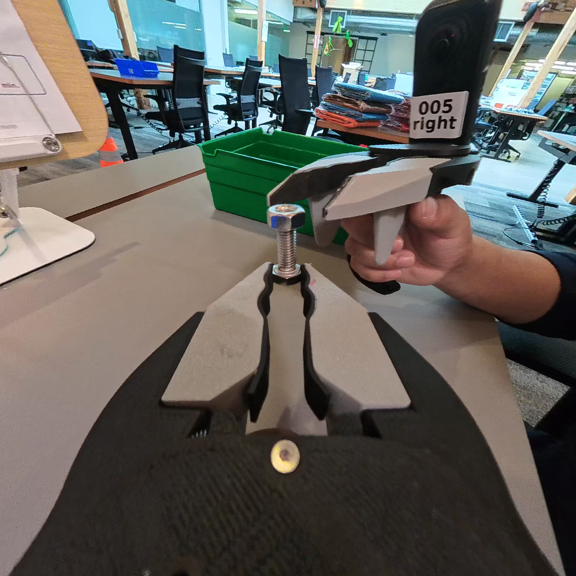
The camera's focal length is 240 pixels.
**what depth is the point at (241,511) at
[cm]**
approx. 4.3 centimeters

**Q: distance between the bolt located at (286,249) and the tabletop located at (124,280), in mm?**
approx. 247 millimeters

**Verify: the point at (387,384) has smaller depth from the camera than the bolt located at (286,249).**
yes

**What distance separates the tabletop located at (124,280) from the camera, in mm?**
approx. 281 millimeters

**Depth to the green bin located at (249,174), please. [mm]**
approx. 360 millimeters

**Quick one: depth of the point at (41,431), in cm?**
approx. 16.6 centimeters

